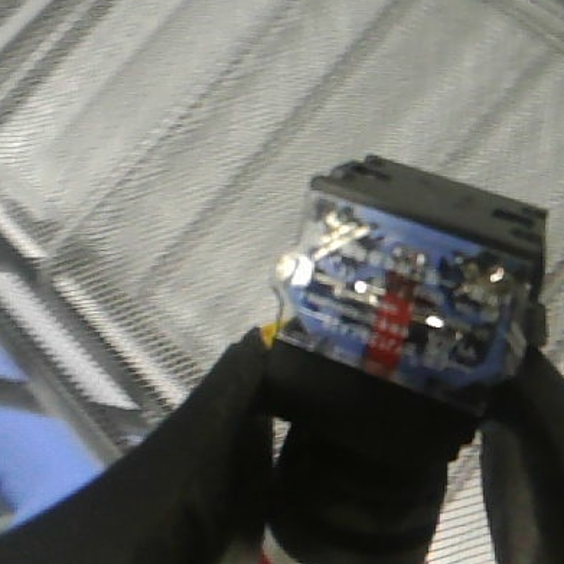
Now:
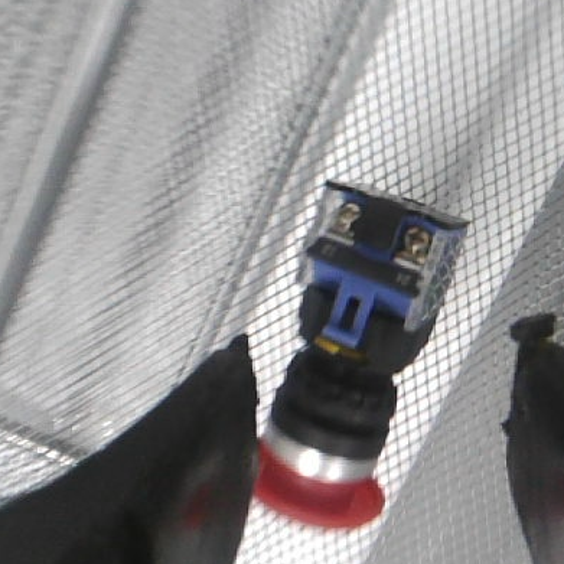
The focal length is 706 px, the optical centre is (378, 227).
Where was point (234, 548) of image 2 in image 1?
on the gripper
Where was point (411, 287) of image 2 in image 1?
moved
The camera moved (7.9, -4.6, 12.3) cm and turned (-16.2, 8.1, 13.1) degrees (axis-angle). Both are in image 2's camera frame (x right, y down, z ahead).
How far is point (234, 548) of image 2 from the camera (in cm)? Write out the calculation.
Match in image 1: it moves with the camera, so can't triangulate
Estimated depth ≈ 10.2 cm
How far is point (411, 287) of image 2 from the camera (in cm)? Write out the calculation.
Match in image 1: it moved, so can't triangulate
Estimated depth ≈ 16.4 cm
